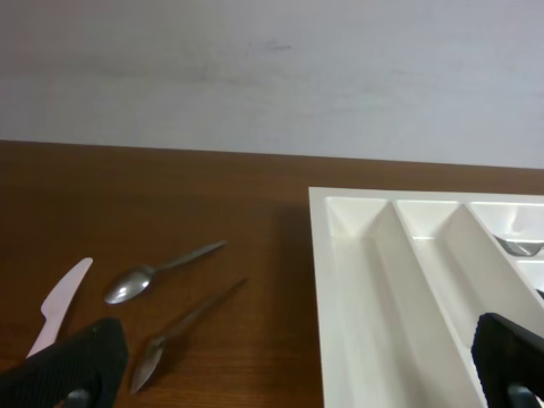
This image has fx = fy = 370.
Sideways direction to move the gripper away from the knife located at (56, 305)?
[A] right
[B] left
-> A
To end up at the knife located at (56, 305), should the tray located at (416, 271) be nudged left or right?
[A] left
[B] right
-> A
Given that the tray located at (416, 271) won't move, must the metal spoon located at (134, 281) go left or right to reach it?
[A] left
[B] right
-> B
